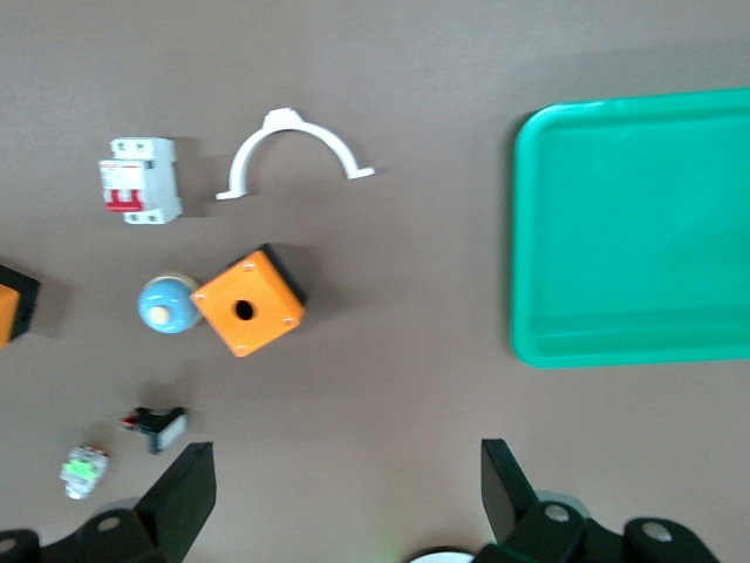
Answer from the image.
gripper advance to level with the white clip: 11 in.
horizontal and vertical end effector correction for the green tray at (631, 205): Right: 10 in, up: 4 in.
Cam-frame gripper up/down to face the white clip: Up.
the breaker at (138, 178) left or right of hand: Left.
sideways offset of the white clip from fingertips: Left: 3 in.
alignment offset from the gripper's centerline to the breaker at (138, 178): Left: 8 in, up: 5 in.
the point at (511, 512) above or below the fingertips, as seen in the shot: Below.
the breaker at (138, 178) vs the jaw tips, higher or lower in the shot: Higher.
